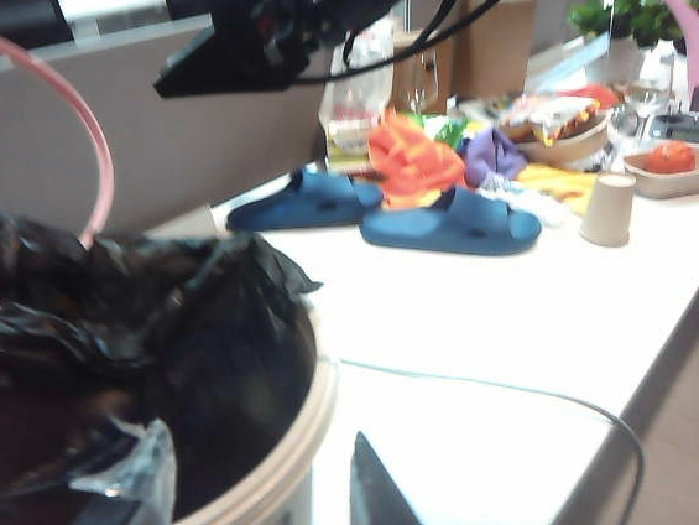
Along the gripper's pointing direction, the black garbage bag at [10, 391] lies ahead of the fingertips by 0.108m.
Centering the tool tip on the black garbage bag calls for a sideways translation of 0.119m to the left.
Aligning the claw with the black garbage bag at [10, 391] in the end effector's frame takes 0.119m to the left and 0.095m down.
